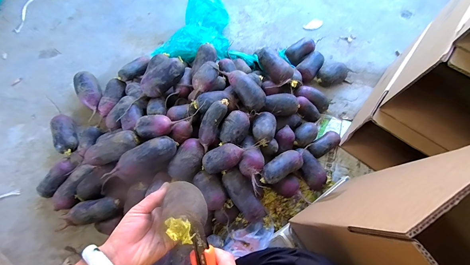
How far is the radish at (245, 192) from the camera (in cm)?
62.1
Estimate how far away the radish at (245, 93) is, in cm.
66.3
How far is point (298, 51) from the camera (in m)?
0.828
